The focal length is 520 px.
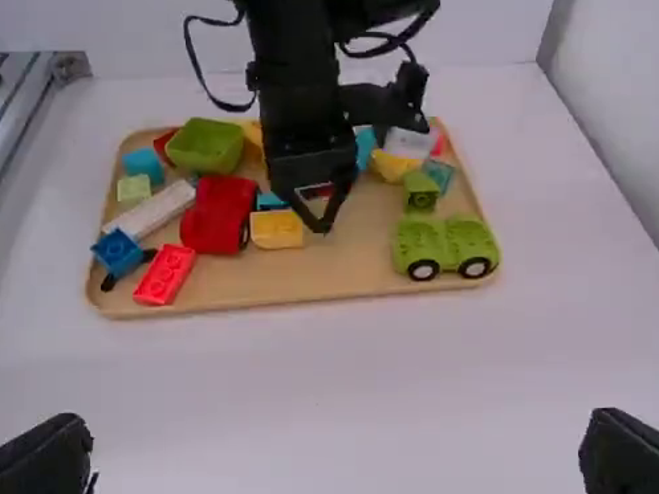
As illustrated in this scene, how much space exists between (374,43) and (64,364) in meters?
0.554

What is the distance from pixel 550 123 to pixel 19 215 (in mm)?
623

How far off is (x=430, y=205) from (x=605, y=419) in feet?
1.491

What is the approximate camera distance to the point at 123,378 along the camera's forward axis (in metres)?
0.415

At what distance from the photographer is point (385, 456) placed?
1.229 feet

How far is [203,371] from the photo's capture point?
0.419 m

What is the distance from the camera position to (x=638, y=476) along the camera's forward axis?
7.7 cm

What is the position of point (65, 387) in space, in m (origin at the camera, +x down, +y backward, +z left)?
(0.111, -0.409, 0.208)

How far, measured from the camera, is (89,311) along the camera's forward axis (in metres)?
0.457

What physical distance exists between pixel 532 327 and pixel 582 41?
435 millimetres

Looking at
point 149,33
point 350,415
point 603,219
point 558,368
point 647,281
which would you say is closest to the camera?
point 350,415

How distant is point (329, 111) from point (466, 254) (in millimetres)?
186

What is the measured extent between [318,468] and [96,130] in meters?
0.488

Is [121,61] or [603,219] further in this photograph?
[121,61]

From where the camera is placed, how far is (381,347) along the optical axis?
435 mm

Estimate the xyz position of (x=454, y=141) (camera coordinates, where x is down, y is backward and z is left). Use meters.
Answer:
(-0.128, -0.627, -0.151)

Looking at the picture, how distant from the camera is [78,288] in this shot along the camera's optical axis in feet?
1.558

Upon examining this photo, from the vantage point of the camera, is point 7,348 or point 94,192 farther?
point 94,192

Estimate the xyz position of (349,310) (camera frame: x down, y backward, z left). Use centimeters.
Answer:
(5.6, -46.0, -1.8)

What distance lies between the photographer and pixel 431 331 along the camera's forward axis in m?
0.445

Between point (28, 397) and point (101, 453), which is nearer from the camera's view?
point (101, 453)

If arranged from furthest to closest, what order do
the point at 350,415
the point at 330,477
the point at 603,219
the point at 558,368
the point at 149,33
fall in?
the point at 149,33 → the point at 603,219 → the point at 558,368 → the point at 350,415 → the point at 330,477

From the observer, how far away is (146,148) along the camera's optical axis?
0.556 meters
